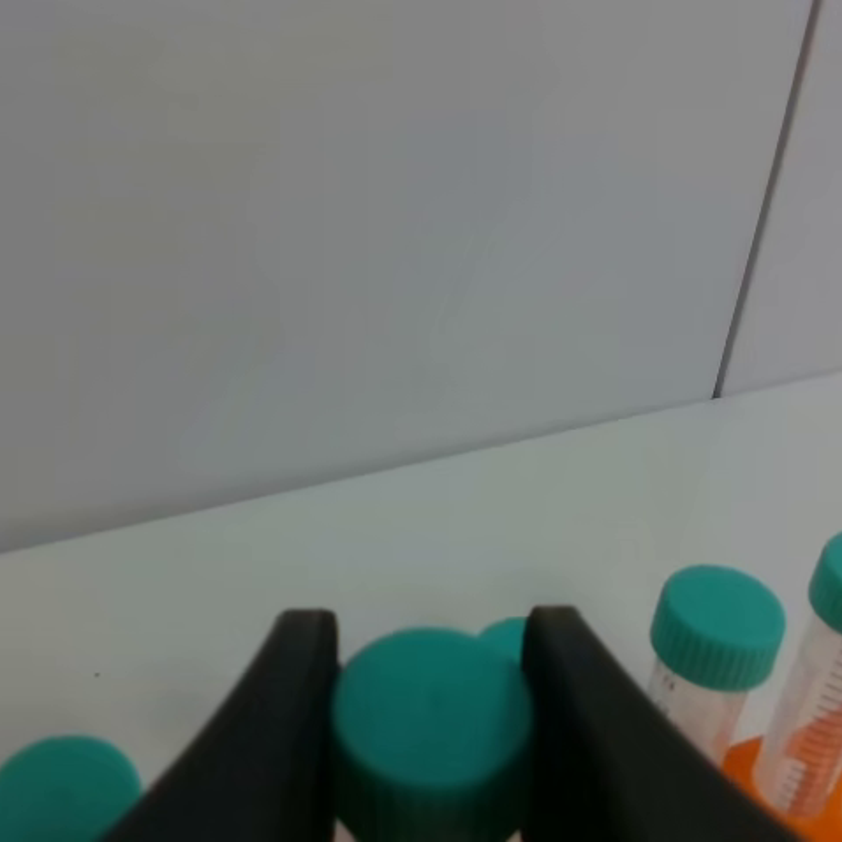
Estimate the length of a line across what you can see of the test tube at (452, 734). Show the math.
Actual span ≈ 1.9 cm
Opposite edges: (333, 734), (531, 734)
Span in the image = 531 − 333 = 198 px
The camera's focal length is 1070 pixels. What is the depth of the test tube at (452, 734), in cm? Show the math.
Distance from the camera = focal length × actual span / span in the image = 1070 × 1.9 / 198 = 10.3 cm
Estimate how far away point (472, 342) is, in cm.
40.3
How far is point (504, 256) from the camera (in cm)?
38.7
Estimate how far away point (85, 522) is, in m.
0.376
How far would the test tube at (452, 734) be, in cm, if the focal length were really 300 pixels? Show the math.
Distance from the camera = focal length × actual span / span in the image = 300 × 1.9 / 198 = 2.9 cm
